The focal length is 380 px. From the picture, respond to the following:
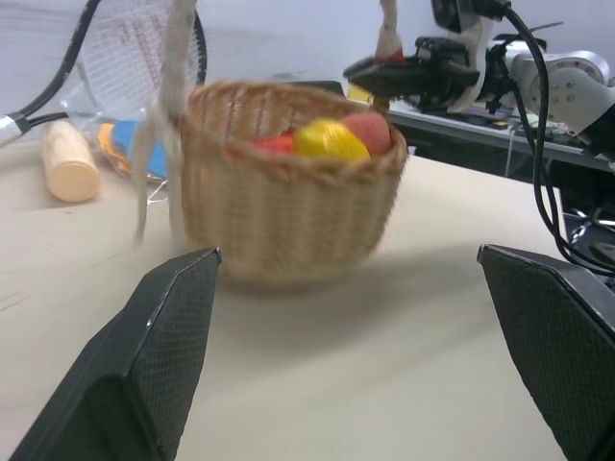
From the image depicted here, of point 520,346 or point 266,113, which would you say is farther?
point 266,113

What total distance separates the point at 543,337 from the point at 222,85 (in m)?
0.351

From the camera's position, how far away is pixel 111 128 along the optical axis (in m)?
0.525

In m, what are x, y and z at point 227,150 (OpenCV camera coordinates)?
(-0.048, -0.050, 0.230)

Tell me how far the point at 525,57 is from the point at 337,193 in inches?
9.27

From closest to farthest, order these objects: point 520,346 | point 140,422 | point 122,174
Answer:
point 140,422, point 520,346, point 122,174

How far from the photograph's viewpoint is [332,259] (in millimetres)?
287

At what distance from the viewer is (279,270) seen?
27.7 centimetres

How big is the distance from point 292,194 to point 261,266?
0.063m

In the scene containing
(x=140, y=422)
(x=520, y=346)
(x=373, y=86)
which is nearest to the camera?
(x=140, y=422)

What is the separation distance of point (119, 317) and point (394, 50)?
12.49 inches

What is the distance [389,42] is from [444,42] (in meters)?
0.048

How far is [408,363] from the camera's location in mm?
273

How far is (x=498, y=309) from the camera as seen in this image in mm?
92

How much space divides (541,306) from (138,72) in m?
0.714

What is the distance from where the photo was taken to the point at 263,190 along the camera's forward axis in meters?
0.240

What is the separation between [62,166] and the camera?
16.34 inches

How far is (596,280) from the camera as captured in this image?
0.230ft

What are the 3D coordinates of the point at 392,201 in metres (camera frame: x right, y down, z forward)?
(0.069, -0.025, 0.304)

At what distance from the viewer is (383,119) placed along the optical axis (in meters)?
0.322

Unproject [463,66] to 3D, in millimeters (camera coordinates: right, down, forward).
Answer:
(133, -140, 319)

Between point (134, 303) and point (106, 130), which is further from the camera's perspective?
point (106, 130)

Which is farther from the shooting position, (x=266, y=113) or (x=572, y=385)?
(x=266, y=113)
